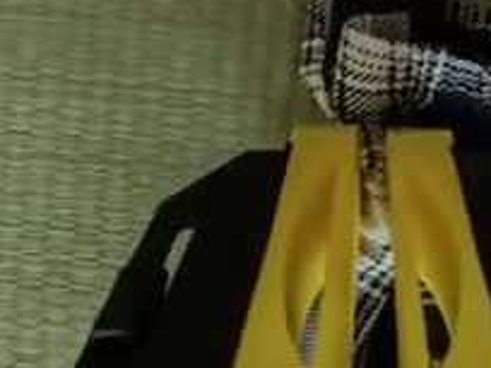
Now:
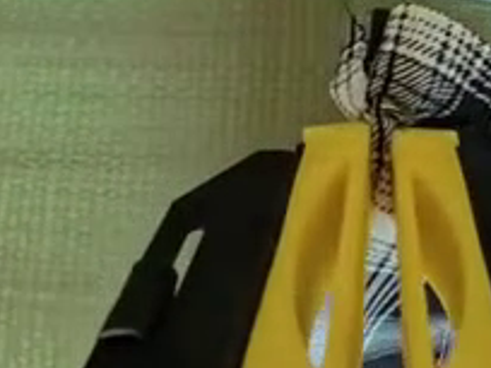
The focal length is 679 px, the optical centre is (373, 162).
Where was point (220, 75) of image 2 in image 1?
[88, 112]
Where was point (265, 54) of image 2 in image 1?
[189, 68]
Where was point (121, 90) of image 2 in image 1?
out of view
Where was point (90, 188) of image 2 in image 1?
out of view
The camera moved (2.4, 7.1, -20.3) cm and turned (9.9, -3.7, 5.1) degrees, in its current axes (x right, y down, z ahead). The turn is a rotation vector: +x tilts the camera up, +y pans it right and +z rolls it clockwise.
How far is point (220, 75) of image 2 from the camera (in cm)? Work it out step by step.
Same point in image 1: (88, 112)
Lens distortion: too large to triangulate
Depth by eye ≈ 37.2 cm
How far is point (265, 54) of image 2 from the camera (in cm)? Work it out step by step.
Same point in image 1: (189, 68)
Lens distortion: too large to triangulate
Depth by eye ≈ 37.8 cm
